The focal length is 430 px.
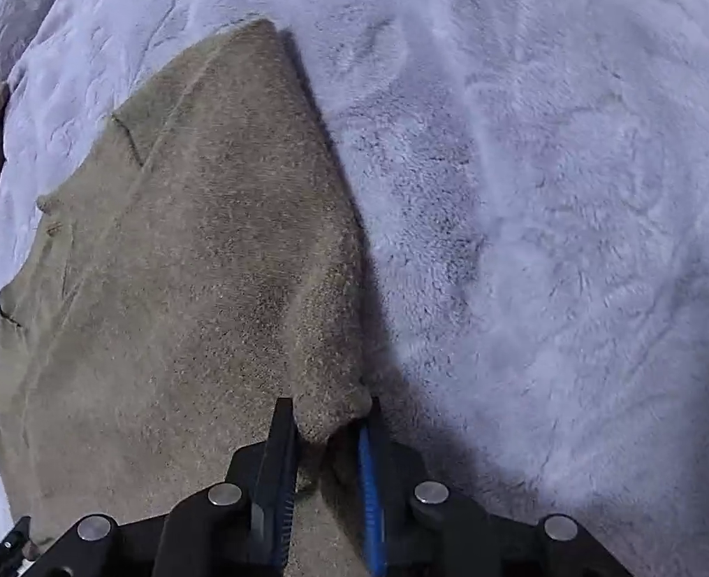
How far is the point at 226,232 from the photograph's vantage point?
0.14 m

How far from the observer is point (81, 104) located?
0.25m

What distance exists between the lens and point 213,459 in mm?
145

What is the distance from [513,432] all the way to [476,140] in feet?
0.25

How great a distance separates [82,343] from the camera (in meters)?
0.20

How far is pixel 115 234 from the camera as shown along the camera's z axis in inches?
6.99

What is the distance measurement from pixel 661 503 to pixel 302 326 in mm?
111

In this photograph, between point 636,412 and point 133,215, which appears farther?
point 133,215

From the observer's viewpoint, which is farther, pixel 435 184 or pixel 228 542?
pixel 435 184

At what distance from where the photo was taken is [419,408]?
0.373ft

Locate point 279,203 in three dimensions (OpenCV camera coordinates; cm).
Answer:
(-2.4, -2.7, 13.4)

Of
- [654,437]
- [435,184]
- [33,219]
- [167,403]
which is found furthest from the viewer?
[33,219]

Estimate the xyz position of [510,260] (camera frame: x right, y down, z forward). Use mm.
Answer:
(39, -7, 102)

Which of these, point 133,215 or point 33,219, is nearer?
point 133,215

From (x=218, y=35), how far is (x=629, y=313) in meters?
0.18

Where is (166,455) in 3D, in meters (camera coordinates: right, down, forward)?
(-0.078, 0.070, 0.159)

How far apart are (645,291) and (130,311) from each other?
187mm

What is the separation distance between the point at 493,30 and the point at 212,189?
0.10 metres

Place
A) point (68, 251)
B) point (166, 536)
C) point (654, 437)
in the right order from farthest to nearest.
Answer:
point (68, 251) > point (654, 437) > point (166, 536)

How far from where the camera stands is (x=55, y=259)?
0.23m

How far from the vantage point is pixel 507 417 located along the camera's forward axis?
0.10 metres

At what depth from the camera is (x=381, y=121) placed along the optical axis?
0.12 meters

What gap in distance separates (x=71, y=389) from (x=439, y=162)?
0.23 meters
